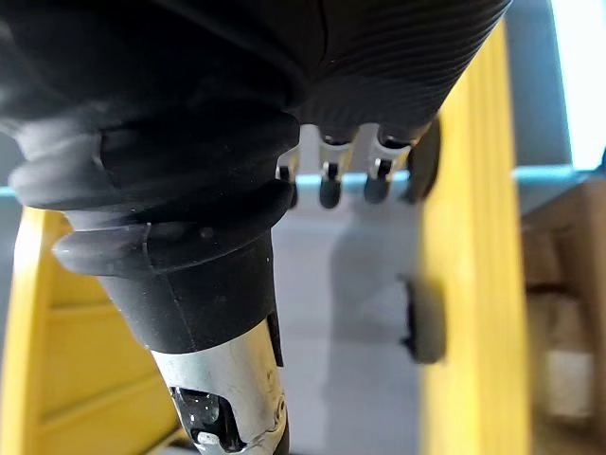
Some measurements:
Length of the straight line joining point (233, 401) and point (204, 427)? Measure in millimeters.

~12 millimeters

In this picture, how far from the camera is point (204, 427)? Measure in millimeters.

The depth is 92 millimeters.

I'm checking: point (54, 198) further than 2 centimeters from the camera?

Yes

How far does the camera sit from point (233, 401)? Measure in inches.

Roughly 4 inches from the viewpoint.

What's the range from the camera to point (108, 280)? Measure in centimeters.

7 centimeters from the camera.

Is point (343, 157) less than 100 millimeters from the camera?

No

